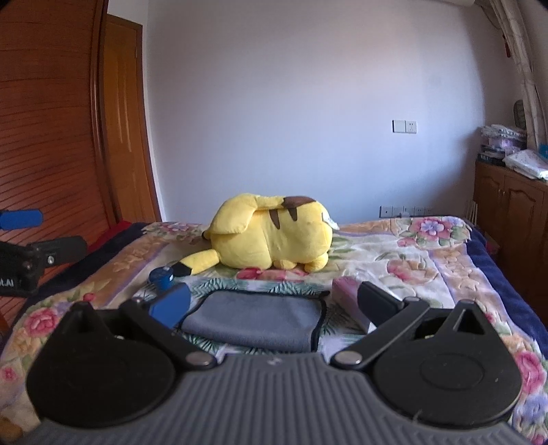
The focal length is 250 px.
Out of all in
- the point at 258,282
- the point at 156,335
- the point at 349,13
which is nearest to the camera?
the point at 156,335

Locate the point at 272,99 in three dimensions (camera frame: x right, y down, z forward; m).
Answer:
(-0.023, -0.864, 1.592)

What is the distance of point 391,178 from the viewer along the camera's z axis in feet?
5.252

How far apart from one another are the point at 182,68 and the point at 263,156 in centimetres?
98.8

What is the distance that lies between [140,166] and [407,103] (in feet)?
6.728

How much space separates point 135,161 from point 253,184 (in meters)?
0.977

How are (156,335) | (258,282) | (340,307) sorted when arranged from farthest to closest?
1. (258,282)
2. (340,307)
3. (156,335)

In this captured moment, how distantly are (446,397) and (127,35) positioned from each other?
2.403 metres

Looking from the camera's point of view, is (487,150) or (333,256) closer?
(333,256)

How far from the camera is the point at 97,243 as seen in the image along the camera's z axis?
0.856 meters

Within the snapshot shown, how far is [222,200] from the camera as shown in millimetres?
1952

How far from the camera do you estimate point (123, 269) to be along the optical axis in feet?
2.469

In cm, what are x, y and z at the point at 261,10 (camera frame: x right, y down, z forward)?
(-10.9, -155.7, 134.2)

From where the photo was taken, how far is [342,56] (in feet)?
4.527

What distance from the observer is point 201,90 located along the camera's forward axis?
1.662 m

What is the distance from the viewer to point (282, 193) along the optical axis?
1823 millimetres

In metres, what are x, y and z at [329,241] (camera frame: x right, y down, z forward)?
(0.162, 0.051, 0.756)

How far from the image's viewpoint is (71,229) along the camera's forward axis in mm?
741

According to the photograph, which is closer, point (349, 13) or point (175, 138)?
point (349, 13)

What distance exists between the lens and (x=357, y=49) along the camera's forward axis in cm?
133.4

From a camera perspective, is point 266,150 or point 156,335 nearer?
point 156,335

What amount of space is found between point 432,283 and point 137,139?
209.8 cm

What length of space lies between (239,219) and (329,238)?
27.7cm
